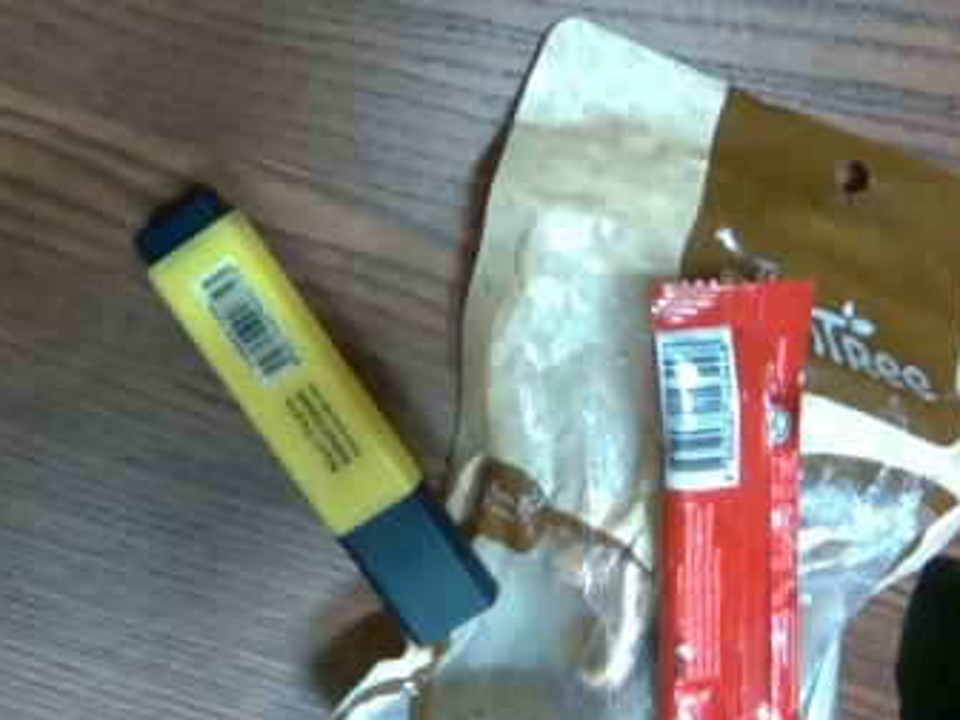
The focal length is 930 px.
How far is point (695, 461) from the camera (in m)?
0.19
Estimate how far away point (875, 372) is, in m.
0.20
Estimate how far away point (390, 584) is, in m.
0.21
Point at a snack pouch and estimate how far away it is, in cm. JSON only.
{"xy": [670, 181], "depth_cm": 20.2}
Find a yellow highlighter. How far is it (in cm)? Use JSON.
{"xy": [224, 287], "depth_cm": 20.4}
